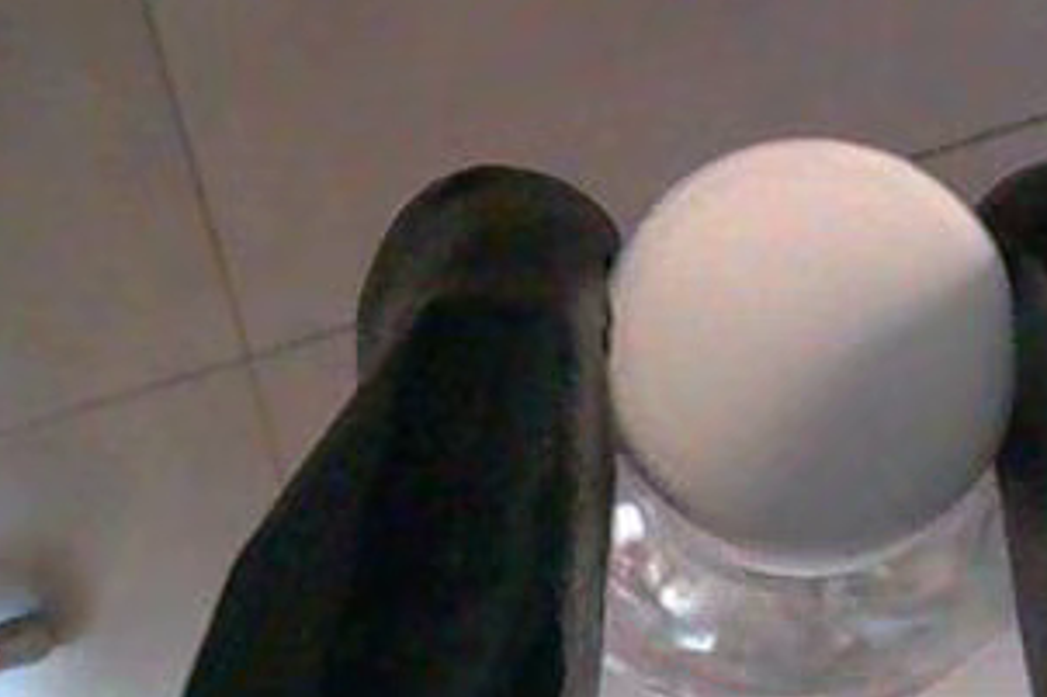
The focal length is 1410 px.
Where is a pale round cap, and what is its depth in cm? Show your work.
Position in the image: (809, 296)
Edge pixels: (811, 140), (811, 570)
Apparent size = 570 - 140 = 430 px
Real size ≈ 2.7 cm
Depth = focal length * real size / apparent size = 1410 * 2.7 / 430 = 8.9 cm
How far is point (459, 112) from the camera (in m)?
0.71
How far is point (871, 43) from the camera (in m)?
0.66
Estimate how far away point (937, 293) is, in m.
0.09
